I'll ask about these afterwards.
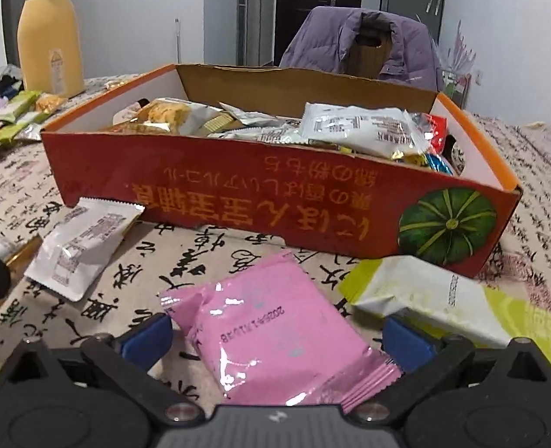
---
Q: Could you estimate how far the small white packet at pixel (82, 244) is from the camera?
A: about 175 millimetres
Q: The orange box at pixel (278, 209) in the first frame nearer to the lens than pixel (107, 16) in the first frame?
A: yes
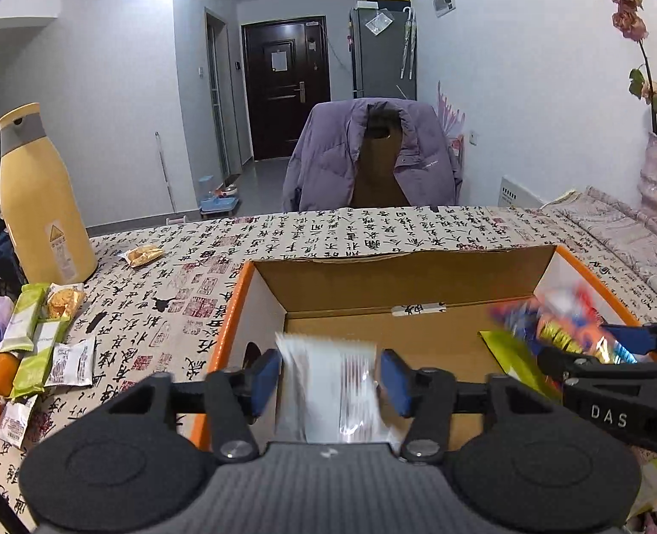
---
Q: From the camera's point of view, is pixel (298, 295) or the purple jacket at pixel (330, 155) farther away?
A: the purple jacket at pixel (330, 155)
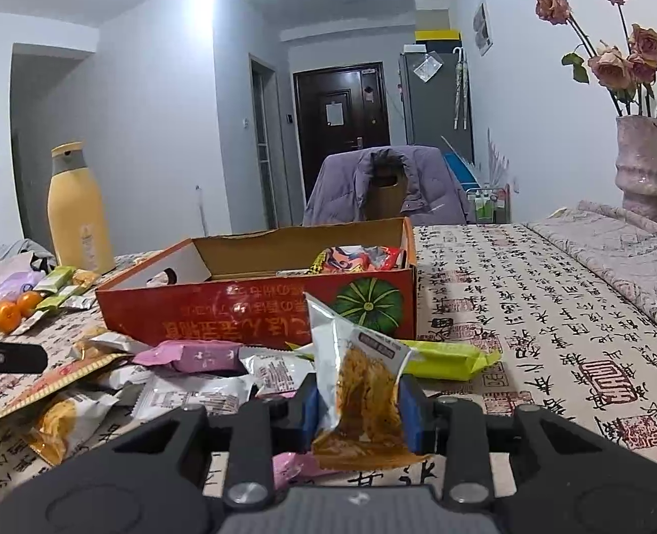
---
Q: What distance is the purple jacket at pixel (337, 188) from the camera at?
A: about 1331 millimetres
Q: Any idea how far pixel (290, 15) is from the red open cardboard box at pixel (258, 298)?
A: about 4541 millimetres
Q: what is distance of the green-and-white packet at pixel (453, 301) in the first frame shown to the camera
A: about 146 millimetres
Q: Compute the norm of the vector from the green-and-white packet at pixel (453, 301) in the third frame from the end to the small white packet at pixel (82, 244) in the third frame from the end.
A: about 215 millimetres
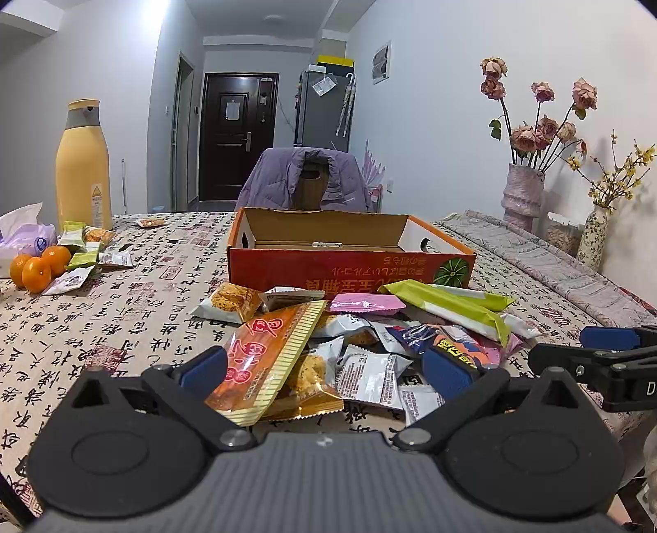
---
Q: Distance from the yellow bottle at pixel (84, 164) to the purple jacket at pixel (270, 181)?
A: about 886 millimetres
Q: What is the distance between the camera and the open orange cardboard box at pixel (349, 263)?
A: about 348 millimetres
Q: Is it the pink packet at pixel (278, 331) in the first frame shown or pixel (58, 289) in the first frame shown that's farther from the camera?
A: pixel (58, 289) in the first frame shown
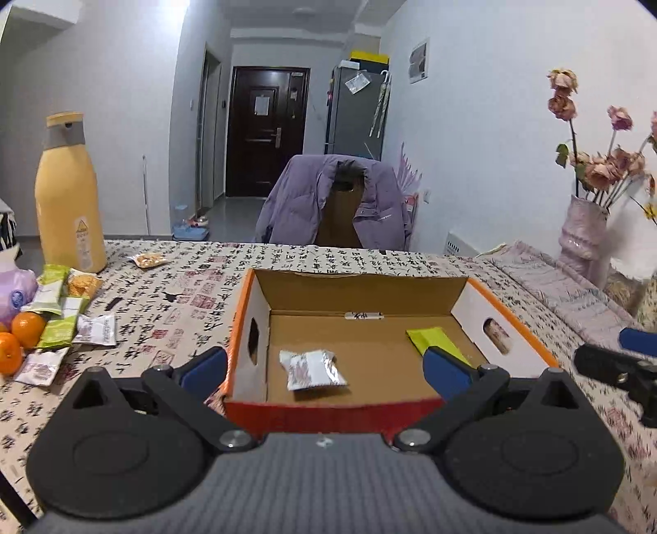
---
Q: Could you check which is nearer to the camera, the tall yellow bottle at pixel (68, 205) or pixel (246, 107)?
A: the tall yellow bottle at pixel (68, 205)
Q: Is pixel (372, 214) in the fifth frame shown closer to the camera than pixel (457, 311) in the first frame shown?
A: no
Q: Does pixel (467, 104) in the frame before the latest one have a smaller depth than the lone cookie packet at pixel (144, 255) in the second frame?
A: no
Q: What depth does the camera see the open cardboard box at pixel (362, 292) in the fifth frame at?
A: about 430 millimetres
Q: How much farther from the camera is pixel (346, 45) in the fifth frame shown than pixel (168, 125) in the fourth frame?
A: 572 millimetres
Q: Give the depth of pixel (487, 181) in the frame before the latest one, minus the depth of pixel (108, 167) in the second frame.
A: -1145 millimetres
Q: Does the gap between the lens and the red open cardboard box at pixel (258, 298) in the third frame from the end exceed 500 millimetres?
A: no
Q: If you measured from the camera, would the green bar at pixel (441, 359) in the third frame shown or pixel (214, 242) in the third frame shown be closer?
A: the green bar at pixel (441, 359) in the third frame shown
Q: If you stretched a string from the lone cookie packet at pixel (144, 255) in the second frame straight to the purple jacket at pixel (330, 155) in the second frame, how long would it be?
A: about 732 millimetres
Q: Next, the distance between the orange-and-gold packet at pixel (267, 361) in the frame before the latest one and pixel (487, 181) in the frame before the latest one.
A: about 1237 millimetres
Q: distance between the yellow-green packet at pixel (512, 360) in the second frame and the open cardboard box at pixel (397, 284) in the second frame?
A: about 132 millimetres
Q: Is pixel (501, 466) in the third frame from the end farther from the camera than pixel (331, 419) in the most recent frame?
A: no
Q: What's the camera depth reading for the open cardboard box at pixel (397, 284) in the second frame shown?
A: about 304 millimetres
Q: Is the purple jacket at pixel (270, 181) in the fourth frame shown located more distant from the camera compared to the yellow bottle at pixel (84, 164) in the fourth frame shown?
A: yes
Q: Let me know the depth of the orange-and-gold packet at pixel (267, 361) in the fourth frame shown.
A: about 214 millimetres
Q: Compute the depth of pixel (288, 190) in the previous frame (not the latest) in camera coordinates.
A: about 1298 millimetres
